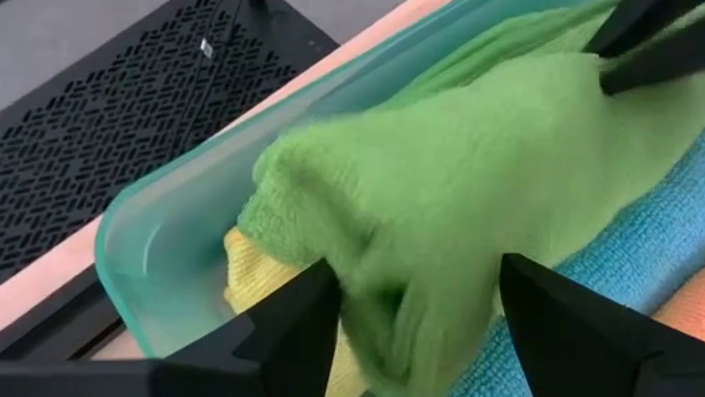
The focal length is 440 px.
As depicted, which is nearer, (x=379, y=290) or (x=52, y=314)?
(x=379, y=290)

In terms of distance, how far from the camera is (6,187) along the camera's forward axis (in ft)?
1.450

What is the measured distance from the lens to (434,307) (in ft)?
0.344

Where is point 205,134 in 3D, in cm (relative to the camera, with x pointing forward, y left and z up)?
(49.0, 16.2, 7.0)

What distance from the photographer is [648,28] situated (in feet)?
0.430

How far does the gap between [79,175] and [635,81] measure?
48.9cm

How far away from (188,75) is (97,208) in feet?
0.586

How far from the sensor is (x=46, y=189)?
0.445m

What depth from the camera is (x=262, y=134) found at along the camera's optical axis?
0.155 metres

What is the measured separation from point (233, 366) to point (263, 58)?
1.715ft

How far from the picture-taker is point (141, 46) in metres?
0.524

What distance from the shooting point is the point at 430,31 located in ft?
0.532

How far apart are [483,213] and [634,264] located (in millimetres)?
61

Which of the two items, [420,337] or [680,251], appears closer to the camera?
[420,337]

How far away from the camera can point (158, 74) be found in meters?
0.510

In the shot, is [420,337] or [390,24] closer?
[420,337]

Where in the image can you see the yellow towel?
[260,282]

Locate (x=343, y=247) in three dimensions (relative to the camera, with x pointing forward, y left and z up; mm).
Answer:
(108, 2, -12)

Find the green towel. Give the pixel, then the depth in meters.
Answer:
[483, 183], 0.112 meters
